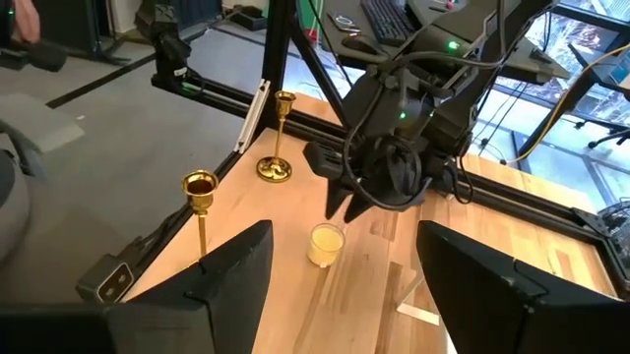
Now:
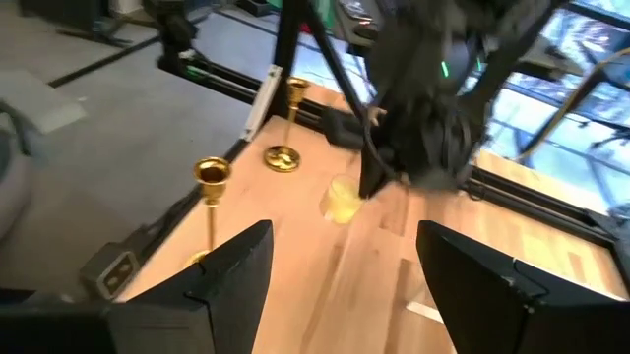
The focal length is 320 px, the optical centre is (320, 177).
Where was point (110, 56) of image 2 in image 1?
[109, 74]
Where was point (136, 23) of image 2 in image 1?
[134, 41]
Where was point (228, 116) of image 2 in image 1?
[226, 129]
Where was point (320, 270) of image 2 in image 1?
[312, 276]
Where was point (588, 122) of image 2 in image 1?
[583, 122]
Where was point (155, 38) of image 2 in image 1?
[152, 56]
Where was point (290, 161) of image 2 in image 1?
[282, 171]
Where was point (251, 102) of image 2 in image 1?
[244, 116]
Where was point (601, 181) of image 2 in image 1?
[600, 180]
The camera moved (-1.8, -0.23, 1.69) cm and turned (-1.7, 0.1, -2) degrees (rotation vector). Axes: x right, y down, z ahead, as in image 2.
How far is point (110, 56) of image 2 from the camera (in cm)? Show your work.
Match in image 1: (109, 74)
Lens distortion: small
With the camera's turn undone = (109, 74) rotated by (1.7, -0.1, 2) degrees = (110, 56)
Parallax in x = 110 - 110 = 0 px, too small to triangulate
Depth ~ 218.7 cm
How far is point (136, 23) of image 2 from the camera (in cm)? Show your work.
Match in image 1: (134, 41)
Lens distortion: small
With the camera's turn undone = (134, 41) rotated by (1.7, -0.1, 2) degrees = (136, 23)
Parallax in x = 136 - 136 = 0 px, too small to triangulate
Depth ~ 258.7 cm
